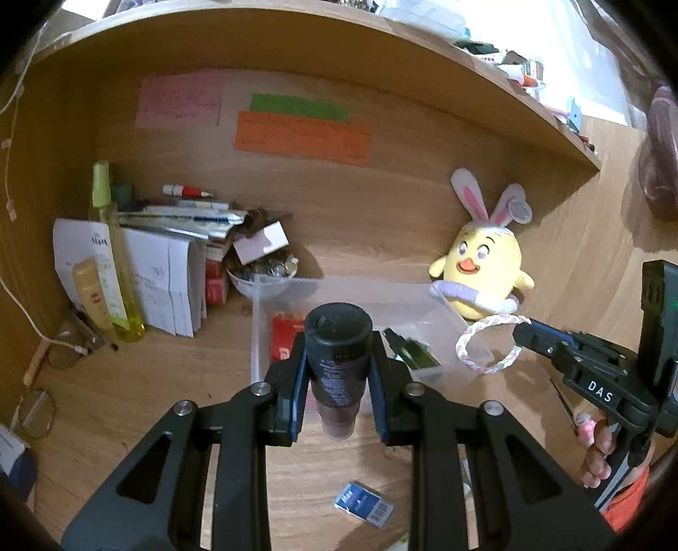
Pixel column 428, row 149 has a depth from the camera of 0.397 metres.
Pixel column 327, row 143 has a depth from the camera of 0.363 metres.
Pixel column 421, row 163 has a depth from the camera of 0.408 metres.
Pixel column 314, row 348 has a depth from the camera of 0.092 metres.
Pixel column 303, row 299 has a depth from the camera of 0.335 metres.
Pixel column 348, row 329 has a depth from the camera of 0.094 metres.
